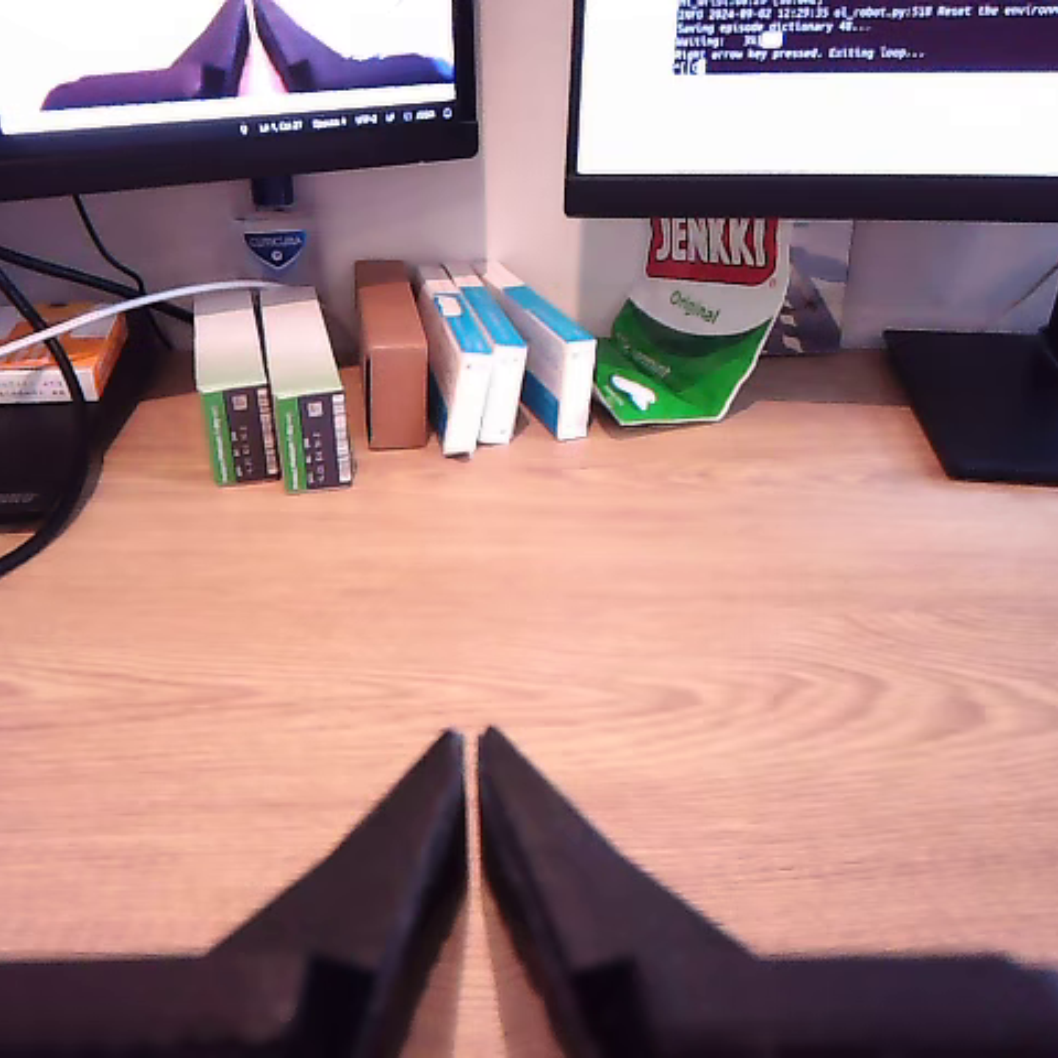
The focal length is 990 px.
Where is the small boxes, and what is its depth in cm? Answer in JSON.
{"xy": [380, 375], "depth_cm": 48.1}
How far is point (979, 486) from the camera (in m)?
0.450
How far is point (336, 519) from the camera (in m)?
0.441
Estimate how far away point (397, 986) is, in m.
0.080
